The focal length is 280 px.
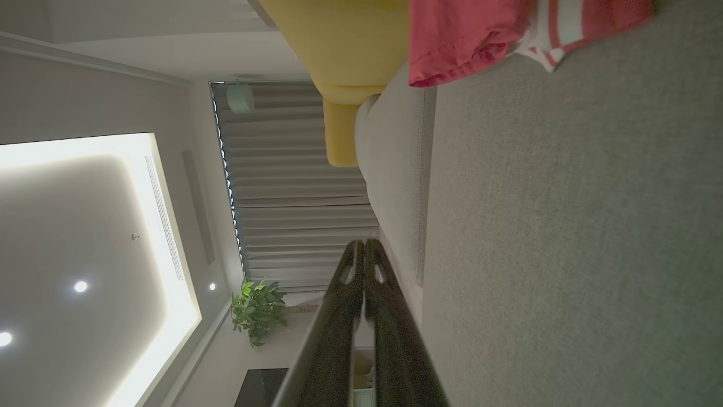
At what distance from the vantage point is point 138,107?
247.7 centimetres

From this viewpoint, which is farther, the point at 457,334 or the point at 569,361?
the point at 457,334

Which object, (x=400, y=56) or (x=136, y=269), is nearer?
(x=400, y=56)

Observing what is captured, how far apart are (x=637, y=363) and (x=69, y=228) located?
112.92 inches

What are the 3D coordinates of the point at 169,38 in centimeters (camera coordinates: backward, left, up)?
(-155.0, 111.5, 108.2)

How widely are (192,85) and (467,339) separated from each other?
158.14 inches

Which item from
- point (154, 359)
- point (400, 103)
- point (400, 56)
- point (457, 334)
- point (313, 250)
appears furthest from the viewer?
point (313, 250)

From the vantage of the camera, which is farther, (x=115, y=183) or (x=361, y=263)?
(x=115, y=183)

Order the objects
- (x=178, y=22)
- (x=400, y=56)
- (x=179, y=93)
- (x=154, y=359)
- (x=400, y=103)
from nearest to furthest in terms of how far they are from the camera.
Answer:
1. (x=400, y=103)
2. (x=400, y=56)
3. (x=178, y=22)
4. (x=154, y=359)
5. (x=179, y=93)

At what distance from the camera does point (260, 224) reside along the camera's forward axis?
3.94 meters

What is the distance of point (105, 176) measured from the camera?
221.3 centimetres

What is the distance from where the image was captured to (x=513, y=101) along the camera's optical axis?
176 millimetres

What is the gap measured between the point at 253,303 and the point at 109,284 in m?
1.54

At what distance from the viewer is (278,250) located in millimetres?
4104

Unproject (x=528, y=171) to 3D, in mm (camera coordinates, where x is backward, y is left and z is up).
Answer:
(-163, -98, 32)

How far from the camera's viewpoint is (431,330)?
358 millimetres

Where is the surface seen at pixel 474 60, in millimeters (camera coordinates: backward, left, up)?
(-194, -79, 117)

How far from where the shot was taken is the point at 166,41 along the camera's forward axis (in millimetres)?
1612

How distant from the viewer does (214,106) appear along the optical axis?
10.910 ft

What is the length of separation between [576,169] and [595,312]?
66mm

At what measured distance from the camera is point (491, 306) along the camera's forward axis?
207 millimetres

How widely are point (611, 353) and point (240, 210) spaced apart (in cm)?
416.1

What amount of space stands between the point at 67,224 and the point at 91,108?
2.887 feet
